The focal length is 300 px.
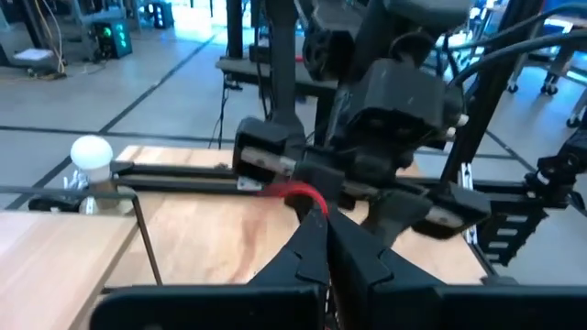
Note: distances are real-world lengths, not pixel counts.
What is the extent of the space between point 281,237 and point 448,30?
418 mm

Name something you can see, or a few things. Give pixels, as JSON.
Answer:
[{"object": "red band", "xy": [312, 193]}]

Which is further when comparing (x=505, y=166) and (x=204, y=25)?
(x=204, y=25)

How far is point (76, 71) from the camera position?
3.557 meters

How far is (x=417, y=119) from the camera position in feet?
0.544

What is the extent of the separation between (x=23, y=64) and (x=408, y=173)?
4.337m

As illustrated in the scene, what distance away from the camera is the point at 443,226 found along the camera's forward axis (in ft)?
0.743

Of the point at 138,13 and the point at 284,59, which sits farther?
the point at 138,13

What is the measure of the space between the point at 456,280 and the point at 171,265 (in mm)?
456

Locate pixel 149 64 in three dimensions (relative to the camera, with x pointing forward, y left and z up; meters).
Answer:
(3.966, 1.976, 1.390)

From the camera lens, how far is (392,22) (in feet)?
0.649

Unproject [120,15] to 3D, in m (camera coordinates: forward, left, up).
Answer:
(4.209, 2.513, 2.191)

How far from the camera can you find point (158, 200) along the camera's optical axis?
589 millimetres

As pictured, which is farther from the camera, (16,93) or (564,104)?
(564,104)

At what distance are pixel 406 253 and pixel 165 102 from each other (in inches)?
118.18

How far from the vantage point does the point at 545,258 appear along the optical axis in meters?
1.618

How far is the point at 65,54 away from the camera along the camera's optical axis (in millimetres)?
3648

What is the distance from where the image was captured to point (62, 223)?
0.327m
